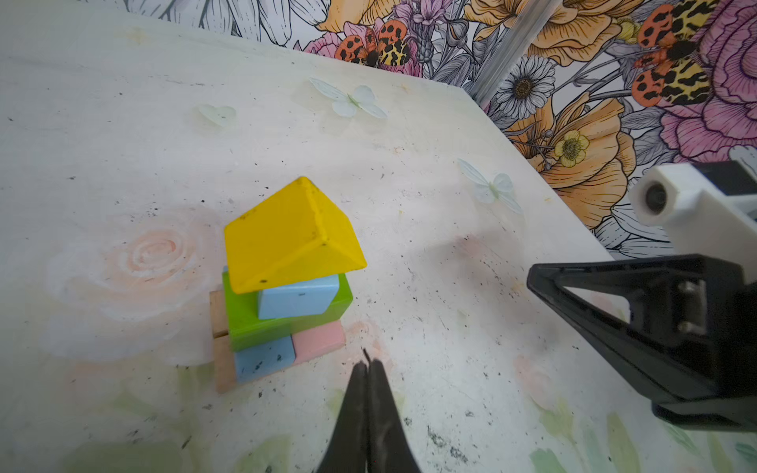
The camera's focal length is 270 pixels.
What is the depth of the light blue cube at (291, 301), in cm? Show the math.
Physical size ≈ 3.3 cm
Edges: (258, 309), (337, 292)
Size in pixels = √((337 − 258)² + (309 − 292)²) = 81 px
Depth = focal length × physical size / size in pixels = 270 × 3.3 / 81 = 11.0 cm
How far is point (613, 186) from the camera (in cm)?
48.2
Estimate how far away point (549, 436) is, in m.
0.206
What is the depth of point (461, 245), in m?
0.296
